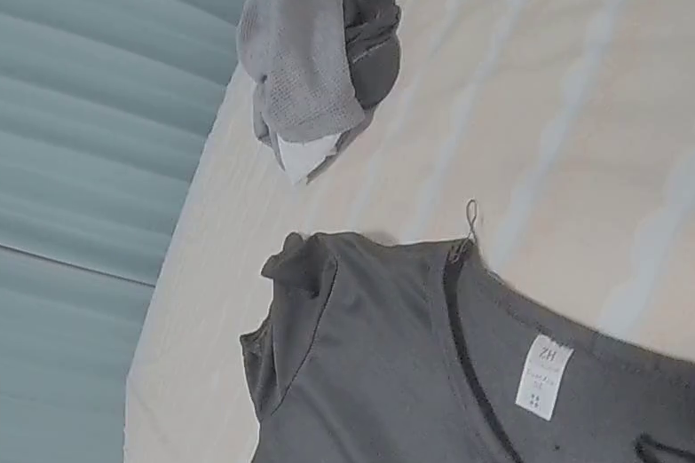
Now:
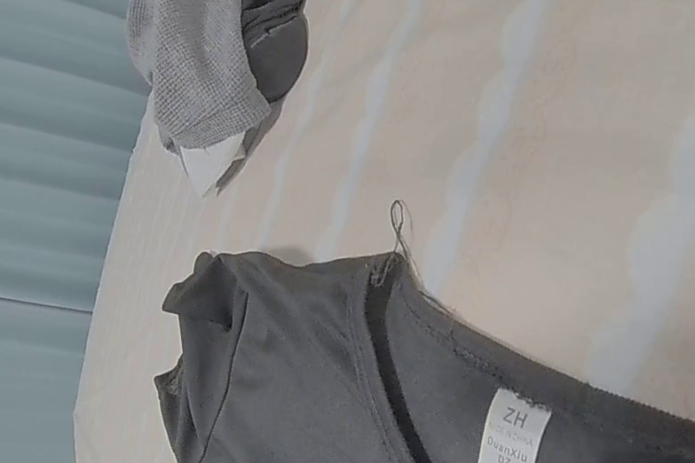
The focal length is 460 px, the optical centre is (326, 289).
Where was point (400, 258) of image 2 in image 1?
[472, 243]
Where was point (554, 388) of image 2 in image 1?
[575, 335]
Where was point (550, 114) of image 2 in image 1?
[590, 146]
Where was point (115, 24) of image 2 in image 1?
[196, 15]
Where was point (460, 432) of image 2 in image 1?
[507, 368]
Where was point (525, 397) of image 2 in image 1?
[556, 340]
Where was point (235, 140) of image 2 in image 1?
[331, 139]
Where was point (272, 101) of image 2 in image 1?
[366, 109]
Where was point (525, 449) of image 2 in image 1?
[553, 376]
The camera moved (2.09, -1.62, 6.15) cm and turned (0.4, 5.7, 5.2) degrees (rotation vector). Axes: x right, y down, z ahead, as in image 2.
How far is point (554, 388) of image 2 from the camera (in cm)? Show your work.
Same point in image 1: (575, 335)
Lens distortion: too large to triangulate
Estimated depth ~ 11.8 cm
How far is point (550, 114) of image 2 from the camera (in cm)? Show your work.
Same point in image 1: (590, 146)
Lens distortion: too large to triangulate
Estimated depth ~ 13.3 cm
